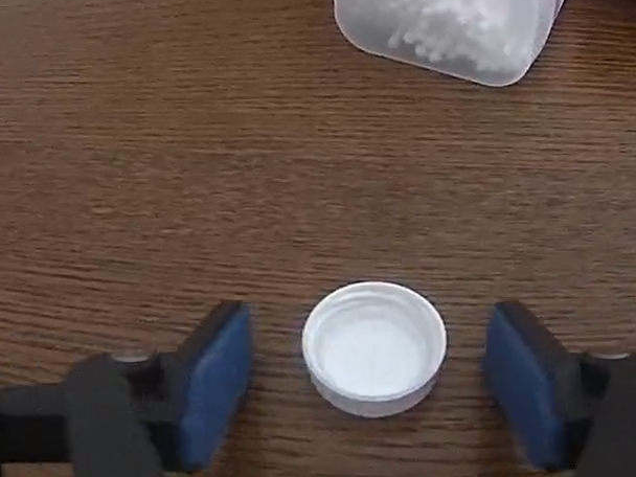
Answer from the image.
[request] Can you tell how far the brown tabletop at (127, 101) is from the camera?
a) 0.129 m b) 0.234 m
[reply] b)
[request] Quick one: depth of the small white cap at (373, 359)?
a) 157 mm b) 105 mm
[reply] a)
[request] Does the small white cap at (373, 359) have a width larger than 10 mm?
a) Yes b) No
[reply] a)
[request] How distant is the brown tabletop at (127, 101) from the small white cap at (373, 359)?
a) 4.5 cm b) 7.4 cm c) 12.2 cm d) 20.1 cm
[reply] c)
